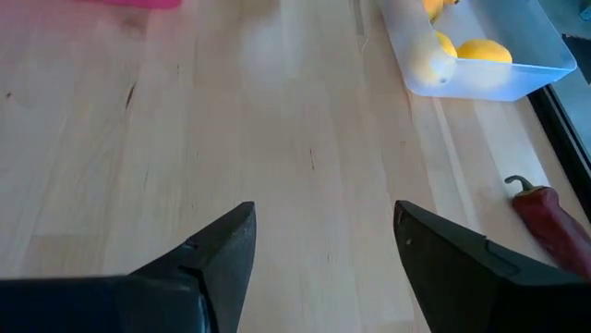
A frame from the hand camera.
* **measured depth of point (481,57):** 33.8 centimeters
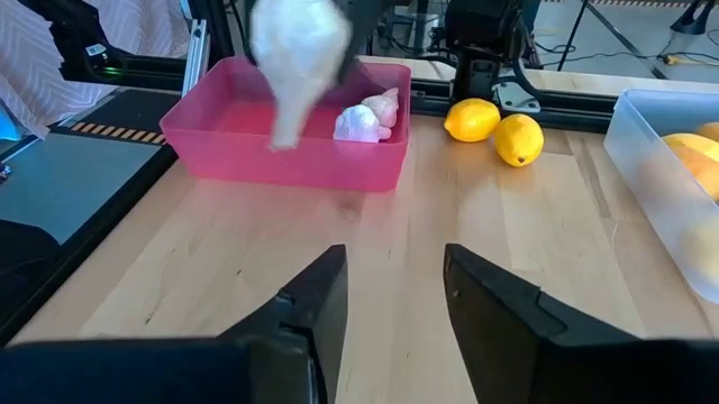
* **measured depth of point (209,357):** 3.6 centimeters
